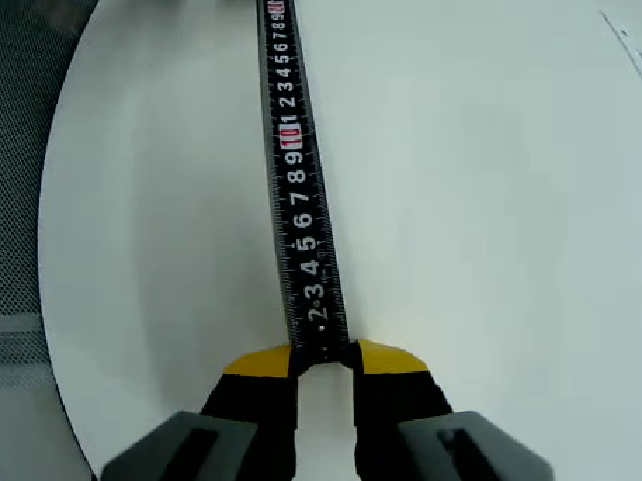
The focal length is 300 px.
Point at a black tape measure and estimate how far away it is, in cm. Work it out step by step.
Location: (304, 242)
Endpoints: (269, 177), (321, 169)
Span in pixels = sqrt((321 - 269)^2 + (177 - 169)^2) = 53 px
True span: about 2.2 cm
Distance = focal length * true span / span in pixels = 300 * 2.2 / 53 = 12.5 cm
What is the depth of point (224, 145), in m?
0.148
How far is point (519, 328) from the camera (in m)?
0.122
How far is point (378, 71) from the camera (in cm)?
15.5
